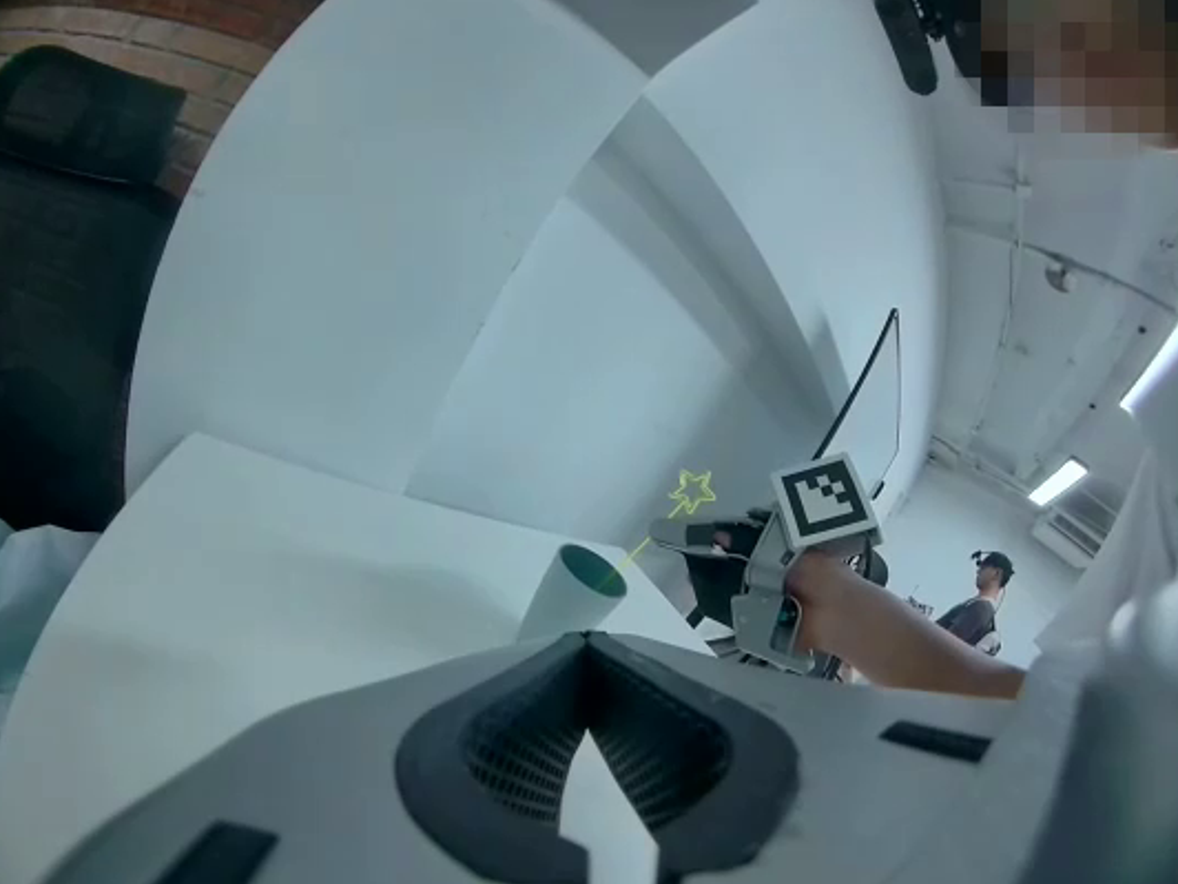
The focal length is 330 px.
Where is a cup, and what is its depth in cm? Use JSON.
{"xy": [574, 592], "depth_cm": 29.0}
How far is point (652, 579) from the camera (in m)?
1.268
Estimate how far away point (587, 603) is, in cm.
29.2
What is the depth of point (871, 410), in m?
0.861
